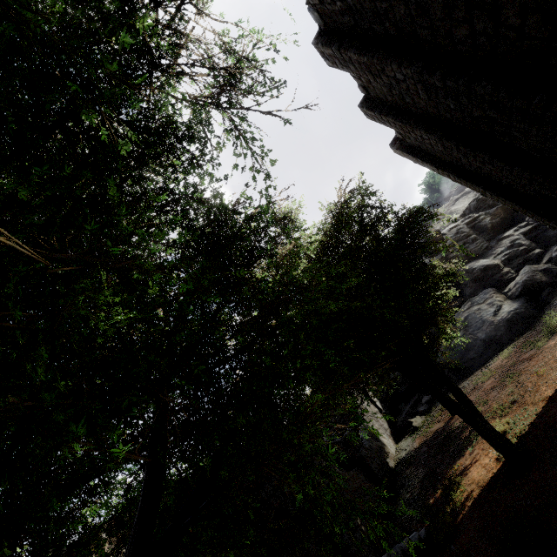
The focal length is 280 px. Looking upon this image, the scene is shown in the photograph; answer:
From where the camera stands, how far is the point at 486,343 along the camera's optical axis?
19.6 metres

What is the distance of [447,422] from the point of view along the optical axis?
51.1 ft

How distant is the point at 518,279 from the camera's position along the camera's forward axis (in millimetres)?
19375

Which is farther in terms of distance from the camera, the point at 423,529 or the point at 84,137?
the point at 423,529

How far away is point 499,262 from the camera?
2264cm

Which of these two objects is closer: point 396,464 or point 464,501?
point 464,501

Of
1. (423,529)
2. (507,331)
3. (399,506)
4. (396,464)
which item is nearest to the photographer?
(423,529)

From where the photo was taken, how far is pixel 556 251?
18000 millimetres

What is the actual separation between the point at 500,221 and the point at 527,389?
2025cm

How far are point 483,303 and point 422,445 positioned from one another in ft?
39.1

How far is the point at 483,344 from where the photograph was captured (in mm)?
19719

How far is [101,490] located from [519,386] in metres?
15.6

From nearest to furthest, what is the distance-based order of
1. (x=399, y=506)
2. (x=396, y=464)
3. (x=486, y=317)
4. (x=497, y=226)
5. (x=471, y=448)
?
(x=471, y=448) < (x=399, y=506) < (x=396, y=464) < (x=486, y=317) < (x=497, y=226)

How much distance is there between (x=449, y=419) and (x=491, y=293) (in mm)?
10809

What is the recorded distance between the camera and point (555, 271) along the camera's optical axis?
733 inches

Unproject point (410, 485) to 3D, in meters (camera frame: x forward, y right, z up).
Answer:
(13.08, 6.19, -9.71)

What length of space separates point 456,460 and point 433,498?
186 centimetres

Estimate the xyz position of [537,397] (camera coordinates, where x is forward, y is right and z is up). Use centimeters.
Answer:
(1048, 975, -447)

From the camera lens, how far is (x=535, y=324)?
1712 cm

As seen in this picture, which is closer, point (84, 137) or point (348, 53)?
point (84, 137)

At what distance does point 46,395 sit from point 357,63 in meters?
11.2

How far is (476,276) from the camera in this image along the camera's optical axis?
23.2 meters

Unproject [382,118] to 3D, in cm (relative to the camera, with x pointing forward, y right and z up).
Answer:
(1256, 469, 720)
